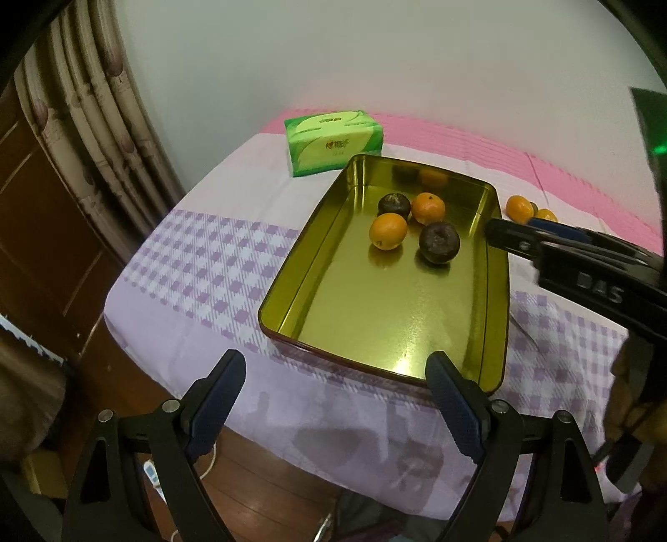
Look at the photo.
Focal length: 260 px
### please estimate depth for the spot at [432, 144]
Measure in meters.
0.40

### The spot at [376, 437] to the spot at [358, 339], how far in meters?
0.08

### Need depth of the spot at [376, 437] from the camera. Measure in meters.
0.16

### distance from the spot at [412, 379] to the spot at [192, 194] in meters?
0.40

